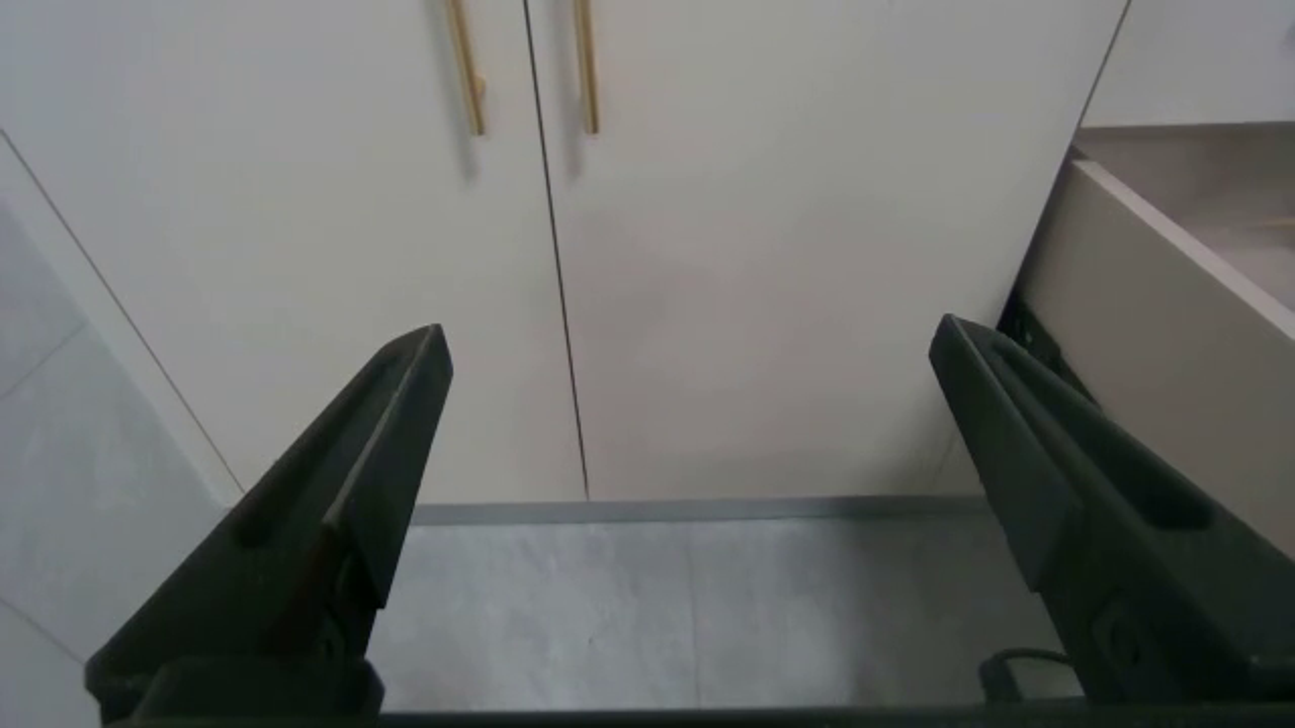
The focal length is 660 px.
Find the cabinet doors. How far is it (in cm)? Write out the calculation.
Location: (547, 243)
Endpoints: (85, 251), (553, 251)
Span in pixels = 553 - 85 = 468 px
Real span: about 38.5 cm
Depth = focal length * real span / span in pixels = 660 * 38.5 / 468 = 54.3 cm
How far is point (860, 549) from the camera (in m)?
0.830
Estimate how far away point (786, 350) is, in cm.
62.3
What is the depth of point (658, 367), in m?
0.631
